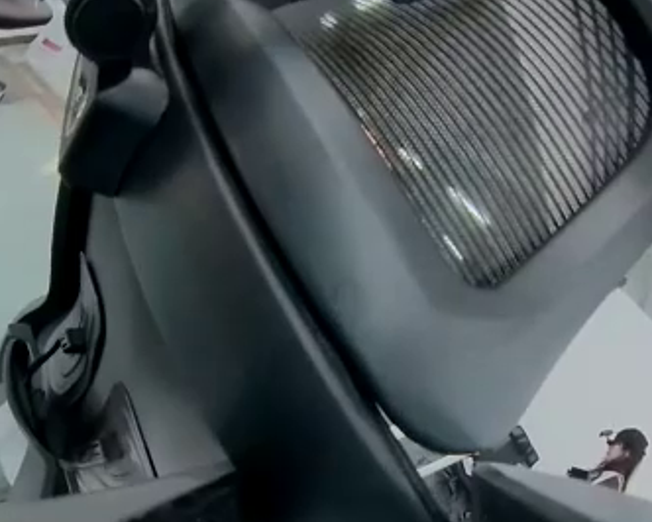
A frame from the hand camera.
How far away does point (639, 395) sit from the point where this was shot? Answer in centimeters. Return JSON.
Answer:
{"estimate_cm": 210.3}
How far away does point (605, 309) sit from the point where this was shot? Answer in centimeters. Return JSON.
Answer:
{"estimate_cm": 299.0}
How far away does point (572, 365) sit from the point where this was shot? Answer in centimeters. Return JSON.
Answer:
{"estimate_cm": 287.0}
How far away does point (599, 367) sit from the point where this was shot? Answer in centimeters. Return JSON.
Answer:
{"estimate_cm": 261.8}
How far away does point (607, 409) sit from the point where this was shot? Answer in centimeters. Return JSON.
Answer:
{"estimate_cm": 227.5}
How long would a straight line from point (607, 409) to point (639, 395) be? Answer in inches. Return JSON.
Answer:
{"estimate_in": 17.9}
